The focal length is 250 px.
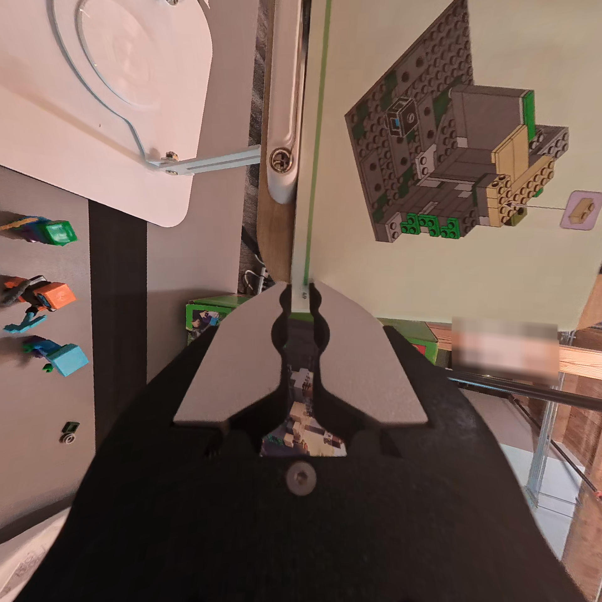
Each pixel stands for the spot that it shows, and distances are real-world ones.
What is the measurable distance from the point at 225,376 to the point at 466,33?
7.11 inches

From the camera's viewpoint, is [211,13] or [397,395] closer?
[397,395]

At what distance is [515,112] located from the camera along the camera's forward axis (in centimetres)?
12.4

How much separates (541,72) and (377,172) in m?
0.087

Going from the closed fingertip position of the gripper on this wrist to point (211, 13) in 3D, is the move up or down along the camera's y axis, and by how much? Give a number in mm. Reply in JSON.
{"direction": "up", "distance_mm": 300}

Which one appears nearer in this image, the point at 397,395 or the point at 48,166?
the point at 397,395

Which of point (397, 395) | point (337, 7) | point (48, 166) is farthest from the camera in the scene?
point (48, 166)

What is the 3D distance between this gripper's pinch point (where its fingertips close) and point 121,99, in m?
0.213

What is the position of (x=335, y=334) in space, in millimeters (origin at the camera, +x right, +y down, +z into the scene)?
(12, 12, 91)

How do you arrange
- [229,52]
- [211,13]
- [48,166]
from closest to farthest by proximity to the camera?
1. [48,166]
2. [211,13]
3. [229,52]

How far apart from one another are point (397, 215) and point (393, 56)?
0.231 feet

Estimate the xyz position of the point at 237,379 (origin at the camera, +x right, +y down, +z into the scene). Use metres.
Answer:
(-0.019, 0.023, 0.075)

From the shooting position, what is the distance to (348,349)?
8.5 centimetres

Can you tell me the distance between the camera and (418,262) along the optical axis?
0.141 m

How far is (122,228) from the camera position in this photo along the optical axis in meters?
0.220

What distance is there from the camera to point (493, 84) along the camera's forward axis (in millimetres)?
121

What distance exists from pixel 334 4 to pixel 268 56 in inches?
1.35

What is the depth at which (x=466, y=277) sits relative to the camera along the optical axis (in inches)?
5.68

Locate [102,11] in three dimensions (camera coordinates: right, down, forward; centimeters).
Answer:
(-13.8, -20.2, 17.7)

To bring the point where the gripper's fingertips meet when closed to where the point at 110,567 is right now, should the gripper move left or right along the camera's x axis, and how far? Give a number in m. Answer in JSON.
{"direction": "left", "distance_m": 0.030}

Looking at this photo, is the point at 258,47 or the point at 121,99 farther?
the point at 258,47

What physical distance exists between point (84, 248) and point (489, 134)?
0.275 metres

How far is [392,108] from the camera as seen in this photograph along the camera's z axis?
0.401 feet

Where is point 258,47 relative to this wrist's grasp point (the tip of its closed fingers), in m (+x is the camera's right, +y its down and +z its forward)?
(-0.061, -0.350, 0.213)

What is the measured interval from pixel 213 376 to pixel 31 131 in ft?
0.692

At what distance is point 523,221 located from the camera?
0.137 metres

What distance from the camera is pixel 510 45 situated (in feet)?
0.387
